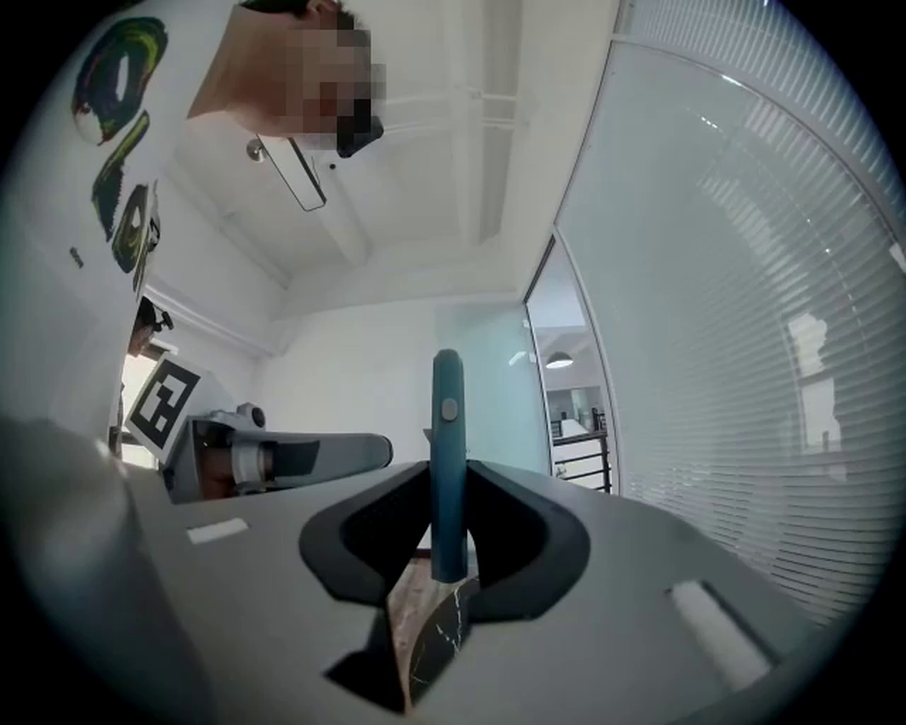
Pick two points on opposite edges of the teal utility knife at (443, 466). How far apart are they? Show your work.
Physical size ≈ 1.6 cm
Endpoints: (430, 466), (466, 466)
Size in the image = 466 - 430 = 36 px
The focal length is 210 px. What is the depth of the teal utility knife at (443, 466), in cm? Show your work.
Depth = focal length * physical size / size in the image = 210 * 1.6 / 36 = 9.3 cm
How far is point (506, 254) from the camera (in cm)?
239.8
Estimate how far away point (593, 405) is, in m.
3.171
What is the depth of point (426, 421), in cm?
178.9
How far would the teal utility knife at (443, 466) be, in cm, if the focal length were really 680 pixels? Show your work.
Depth = focal length * physical size / size in the image = 680 * 1.6 / 36 = 30.2 cm
